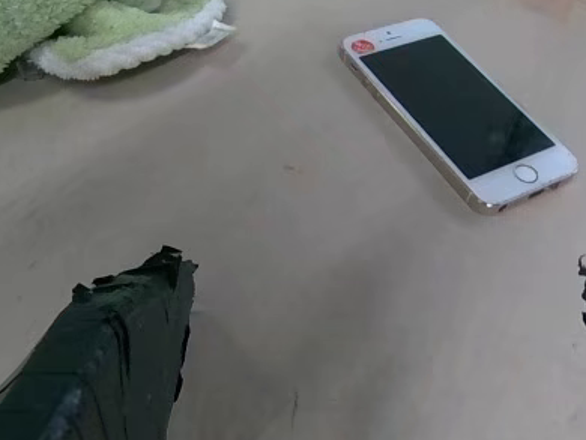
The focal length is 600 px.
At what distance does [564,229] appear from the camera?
0.219 metres

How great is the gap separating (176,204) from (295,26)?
12.4 cm

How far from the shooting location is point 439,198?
22.9 cm

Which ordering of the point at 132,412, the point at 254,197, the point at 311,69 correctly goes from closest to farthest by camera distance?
1. the point at 132,412
2. the point at 254,197
3. the point at 311,69

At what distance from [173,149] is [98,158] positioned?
2.9 cm

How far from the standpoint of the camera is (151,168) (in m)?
0.233

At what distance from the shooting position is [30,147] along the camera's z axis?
0.773 feet

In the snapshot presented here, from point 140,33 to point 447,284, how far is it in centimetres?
16.1

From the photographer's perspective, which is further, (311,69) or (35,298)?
(311,69)

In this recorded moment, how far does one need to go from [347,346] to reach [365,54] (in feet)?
0.487

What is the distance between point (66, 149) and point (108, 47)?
0.046 meters

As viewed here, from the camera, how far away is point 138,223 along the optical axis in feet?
0.710

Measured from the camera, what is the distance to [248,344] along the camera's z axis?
18.7cm

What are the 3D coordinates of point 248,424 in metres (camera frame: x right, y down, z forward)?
(-0.013, 0.059, 0.170)

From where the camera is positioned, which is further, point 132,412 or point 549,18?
point 549,18

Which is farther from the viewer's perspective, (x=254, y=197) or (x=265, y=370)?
(x=254, y=197)

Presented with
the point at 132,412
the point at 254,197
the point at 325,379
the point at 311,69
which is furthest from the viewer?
the point at 311,69

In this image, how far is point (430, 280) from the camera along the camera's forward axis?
204mm

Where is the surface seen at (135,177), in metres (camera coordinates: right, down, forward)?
(-0.059, -0.016, 0.230)

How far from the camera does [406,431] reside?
16.9cm

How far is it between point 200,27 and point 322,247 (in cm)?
12.5

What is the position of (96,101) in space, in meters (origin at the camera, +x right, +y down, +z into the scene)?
(-0.082, -0.050, 0.253)

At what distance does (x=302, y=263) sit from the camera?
0.207m
